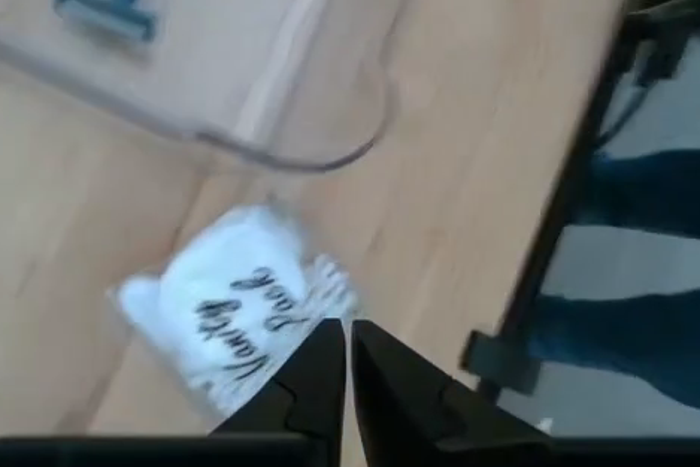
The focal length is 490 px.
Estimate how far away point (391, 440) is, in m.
0.08
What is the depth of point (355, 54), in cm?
25.7
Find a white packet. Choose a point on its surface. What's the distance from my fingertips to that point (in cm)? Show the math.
Where the fingertips would meet: pixel (350, 345), depth ≈ 11.0 cm
White packet: pixel (244, 294), depth ≈ 21.6 cm
Forward = object depth − fingertip depth = 21.6 − 11.0 = 10.6 cm
Right of the fingertips ≈ -3.7 cm
Down from the fingertips ≈ -0.4 cm
Straight-line distance = √(forward² + right² + down²) = √(10.6² + (-3.7)² + (-0.4)²) = 11.2 cm
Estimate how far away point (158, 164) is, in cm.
22.5
